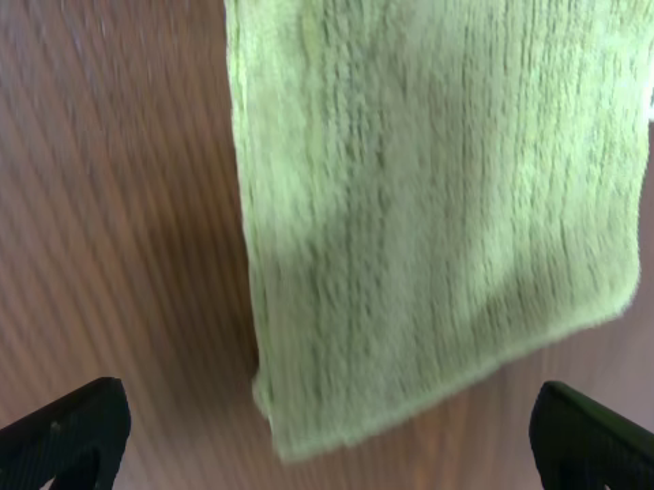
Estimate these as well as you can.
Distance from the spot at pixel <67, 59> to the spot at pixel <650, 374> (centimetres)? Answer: Around 33.3 cm.
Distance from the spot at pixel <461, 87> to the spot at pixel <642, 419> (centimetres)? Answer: Around 28.3 cm.
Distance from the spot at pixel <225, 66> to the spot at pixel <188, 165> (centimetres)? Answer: Around 2.6 cm.
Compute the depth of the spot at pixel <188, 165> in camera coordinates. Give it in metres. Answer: Around 0.113 m.
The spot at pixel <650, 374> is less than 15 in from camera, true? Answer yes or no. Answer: yes
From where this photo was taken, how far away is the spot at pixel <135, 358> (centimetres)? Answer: Close to 12.6 cm.
